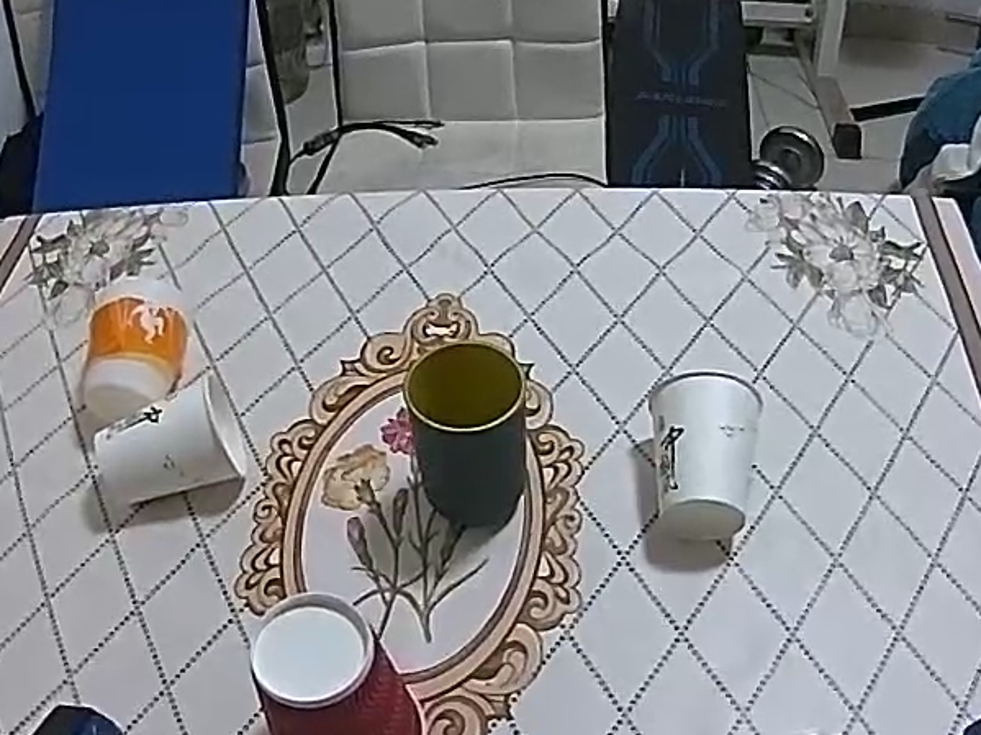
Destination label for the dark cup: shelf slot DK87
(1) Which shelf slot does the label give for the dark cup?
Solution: The label gives shelf slot DK87 for the dark cup.
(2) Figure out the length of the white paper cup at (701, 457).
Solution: 4.3 inches
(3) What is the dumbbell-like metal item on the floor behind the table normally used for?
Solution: It is normally used for strength training.
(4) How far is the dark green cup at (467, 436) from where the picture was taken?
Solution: 21.4 inches
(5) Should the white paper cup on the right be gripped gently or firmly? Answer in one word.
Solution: Gently
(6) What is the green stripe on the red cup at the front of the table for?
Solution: The red cup at the front has no visible green stripe; its visible side is plain red with a white rim.
